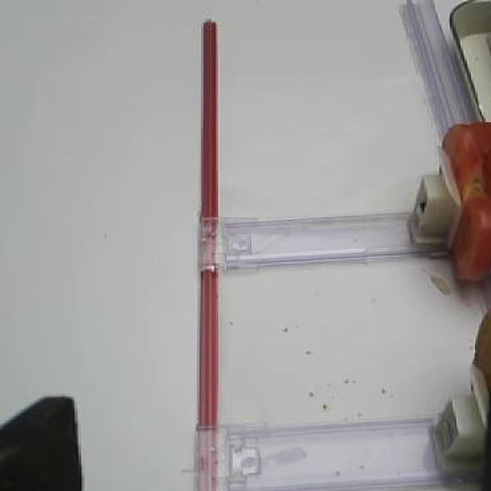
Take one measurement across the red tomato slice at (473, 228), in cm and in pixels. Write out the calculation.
Real span ≈ 4.5 cm
Endpoints: (473, 197), (473, 280)
Span in the image = 280 − 197 = 83 px
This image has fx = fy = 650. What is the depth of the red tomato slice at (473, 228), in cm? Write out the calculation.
Depth = focal length × real span / span in the image = 650 × 4.5 / 83 = 35.2 cm
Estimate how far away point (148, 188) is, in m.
0.434
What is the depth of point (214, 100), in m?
0.479
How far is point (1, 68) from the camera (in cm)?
50.4
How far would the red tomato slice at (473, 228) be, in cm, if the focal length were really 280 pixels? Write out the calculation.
Depth = focal length × real span / span in the image = 280 × 4.5 / 83 = 15.2 cm
